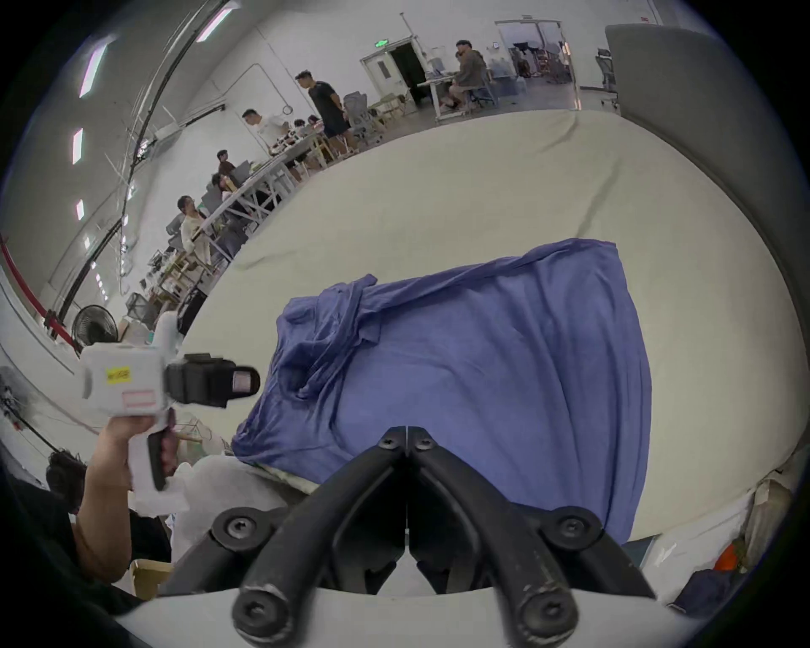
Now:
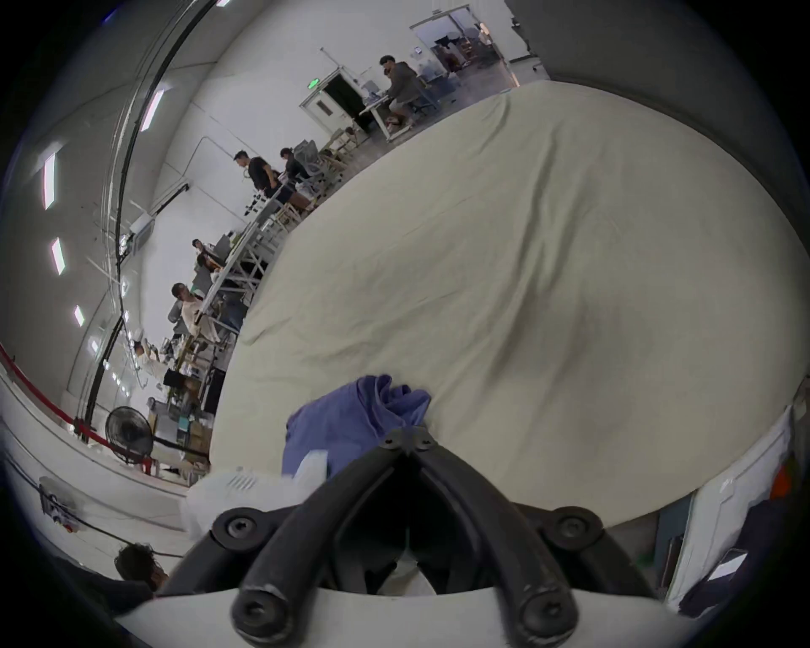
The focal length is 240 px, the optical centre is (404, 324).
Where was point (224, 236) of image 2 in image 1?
[245, 163]
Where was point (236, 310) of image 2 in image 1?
[235, 238]
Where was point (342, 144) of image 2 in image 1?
[389, 109]
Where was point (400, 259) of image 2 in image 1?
[435, 223]
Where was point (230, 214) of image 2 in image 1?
[256, 144]
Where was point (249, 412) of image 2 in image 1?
[222, 339]
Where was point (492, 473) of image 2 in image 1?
[490, 469]
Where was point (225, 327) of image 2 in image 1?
[220, 251]
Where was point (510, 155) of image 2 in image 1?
[570, 166]
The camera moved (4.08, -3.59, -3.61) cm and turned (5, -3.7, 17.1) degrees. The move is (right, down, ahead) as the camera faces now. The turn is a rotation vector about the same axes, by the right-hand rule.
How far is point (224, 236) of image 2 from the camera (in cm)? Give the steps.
In image 1: (245, 163)
Lens distortion: too large to triangulate
Depth by eye ~ 223.2 cm
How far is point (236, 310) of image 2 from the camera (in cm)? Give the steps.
In image 1: (235, 238)
Lens distortion: too large to triangulate
Depth by eye ~ 222.1 cm
